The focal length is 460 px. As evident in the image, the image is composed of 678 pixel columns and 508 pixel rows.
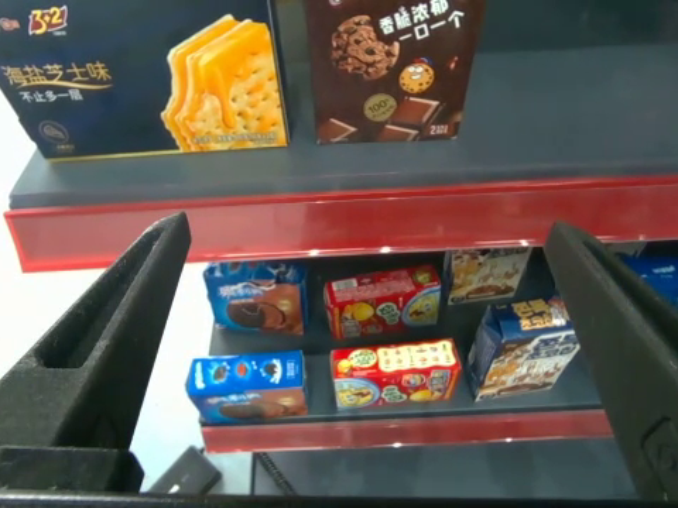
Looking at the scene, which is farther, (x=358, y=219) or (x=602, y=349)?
(x=358, y=219)

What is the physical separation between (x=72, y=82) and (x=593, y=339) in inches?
10.25

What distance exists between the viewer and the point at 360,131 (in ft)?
0.886

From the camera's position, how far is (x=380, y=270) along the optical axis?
0.603m

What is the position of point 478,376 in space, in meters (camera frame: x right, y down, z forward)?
(0.163, 0.143, 0.542)

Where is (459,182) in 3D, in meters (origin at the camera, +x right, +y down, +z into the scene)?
(0.069, -0.041, 0.265)

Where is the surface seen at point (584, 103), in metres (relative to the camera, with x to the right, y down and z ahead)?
(0.160, -0.099, 0.305)

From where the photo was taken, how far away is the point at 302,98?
0.998 feet

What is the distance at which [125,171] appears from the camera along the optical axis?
0.869 ft

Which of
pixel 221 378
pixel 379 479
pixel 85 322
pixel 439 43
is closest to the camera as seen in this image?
pixel 85 322

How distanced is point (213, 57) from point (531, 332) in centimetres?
38.4

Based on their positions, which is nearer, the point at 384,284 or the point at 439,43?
the point at 439,43

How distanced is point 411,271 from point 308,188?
338mm

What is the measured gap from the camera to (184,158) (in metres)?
0.271

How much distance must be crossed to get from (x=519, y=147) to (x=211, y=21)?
184 mm

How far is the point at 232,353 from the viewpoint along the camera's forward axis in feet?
1.981

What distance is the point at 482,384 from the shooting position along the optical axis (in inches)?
20.88

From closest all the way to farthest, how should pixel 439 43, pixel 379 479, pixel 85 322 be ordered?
pixel 85 322
pixel 439 43
pixel 379 479

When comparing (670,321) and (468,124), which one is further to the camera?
(468,124)

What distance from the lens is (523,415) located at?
55.2 centimetres

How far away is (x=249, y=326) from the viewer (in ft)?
2.024

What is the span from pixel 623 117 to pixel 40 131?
0.352 meters

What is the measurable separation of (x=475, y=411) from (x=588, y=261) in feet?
1.611
